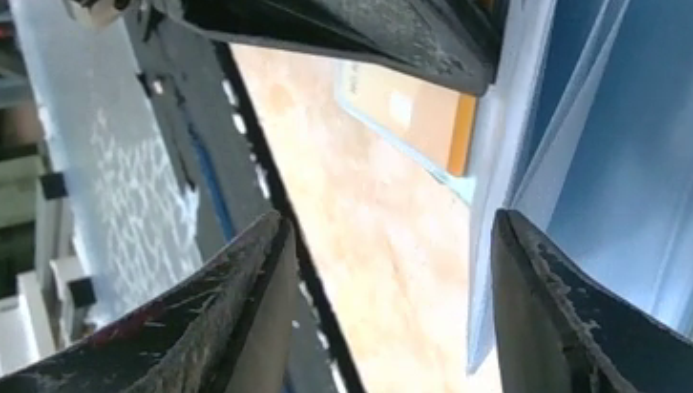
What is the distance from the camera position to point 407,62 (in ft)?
0.63

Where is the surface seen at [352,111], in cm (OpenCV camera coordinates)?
(0.2, -2.8, 26.6)

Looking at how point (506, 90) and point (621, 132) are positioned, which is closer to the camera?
point (621, 132)

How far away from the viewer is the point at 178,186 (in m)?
0.48

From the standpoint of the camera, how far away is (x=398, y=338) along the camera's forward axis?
293 mm

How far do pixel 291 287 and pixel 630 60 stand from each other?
2.96 inches

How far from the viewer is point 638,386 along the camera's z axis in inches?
2.93

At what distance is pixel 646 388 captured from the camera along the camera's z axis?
7.4 cm

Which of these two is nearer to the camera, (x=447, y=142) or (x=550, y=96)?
(x=550, y=96)

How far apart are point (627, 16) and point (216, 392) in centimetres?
10.4

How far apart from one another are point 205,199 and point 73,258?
54.8 cm

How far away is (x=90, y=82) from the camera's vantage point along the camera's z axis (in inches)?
26.25

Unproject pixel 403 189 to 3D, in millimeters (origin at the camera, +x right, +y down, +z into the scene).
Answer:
(19, -3, 265)

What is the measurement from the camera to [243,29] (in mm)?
206

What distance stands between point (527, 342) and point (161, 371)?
0.05 meters

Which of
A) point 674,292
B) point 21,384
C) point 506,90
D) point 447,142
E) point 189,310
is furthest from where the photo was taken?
point 447,142

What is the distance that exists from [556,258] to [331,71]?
187mm

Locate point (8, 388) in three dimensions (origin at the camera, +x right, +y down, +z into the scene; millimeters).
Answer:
(-29, 16, 76)

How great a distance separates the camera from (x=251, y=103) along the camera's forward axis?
0.38 meters

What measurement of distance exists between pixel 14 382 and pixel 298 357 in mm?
311

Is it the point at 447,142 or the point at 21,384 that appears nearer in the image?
the point at 21,384

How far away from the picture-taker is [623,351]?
84 mm

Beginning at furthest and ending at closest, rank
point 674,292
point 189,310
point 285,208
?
point 285,208 → point 674,292 → point 189,310
